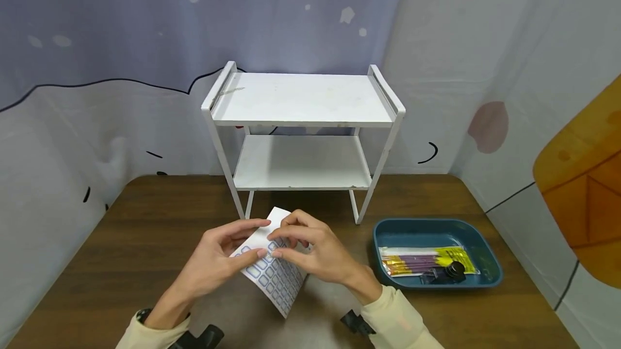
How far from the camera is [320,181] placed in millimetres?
503

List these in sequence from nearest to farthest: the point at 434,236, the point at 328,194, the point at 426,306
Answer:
the point at 426,306 < the point at 434,236 < the point at 328,194

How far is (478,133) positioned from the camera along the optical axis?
0.68 m

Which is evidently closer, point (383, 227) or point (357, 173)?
point (357, 173)

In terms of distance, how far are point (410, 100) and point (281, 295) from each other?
556 mm

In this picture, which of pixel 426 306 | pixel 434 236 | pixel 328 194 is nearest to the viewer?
pixel 426 306

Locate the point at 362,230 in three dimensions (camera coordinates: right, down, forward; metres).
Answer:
(0.124, 0.157, 0.610)

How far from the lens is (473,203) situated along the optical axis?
0.69m

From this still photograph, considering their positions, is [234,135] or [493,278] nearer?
[493,278]

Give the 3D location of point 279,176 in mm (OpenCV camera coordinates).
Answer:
(-74, 2, 509)

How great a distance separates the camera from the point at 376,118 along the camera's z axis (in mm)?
372

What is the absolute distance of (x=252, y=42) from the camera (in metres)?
0.46

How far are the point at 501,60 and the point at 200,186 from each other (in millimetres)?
823

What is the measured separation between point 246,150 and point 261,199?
0.576 ft

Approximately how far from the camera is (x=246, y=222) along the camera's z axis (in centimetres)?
32.1

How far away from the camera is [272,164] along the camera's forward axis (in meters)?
0.54

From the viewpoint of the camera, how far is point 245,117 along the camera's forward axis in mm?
364

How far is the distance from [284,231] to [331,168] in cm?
24.6

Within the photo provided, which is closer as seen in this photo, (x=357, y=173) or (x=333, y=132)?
(x=357, y=173)

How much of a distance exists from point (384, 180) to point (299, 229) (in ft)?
1.64

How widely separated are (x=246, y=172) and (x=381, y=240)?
1.221 ft

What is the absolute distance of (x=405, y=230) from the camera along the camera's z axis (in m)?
0.60

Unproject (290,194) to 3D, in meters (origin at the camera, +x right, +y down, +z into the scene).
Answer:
(-0.070, 0.061, 0.692)
